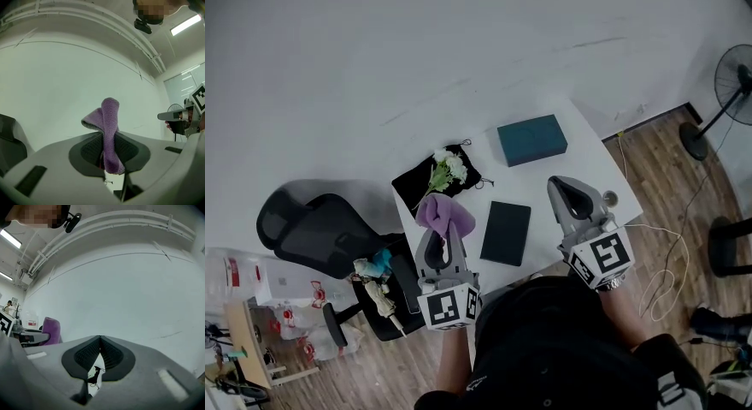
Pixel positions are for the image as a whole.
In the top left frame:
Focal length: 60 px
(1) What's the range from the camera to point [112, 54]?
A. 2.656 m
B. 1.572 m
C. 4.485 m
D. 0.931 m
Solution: D
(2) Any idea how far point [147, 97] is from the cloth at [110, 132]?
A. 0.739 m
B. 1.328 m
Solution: B
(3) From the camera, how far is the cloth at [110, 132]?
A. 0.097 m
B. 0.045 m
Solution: A
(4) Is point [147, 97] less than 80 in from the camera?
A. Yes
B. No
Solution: A
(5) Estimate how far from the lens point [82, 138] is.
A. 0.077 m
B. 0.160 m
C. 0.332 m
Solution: A
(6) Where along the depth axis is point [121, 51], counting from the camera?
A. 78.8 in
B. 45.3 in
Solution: B
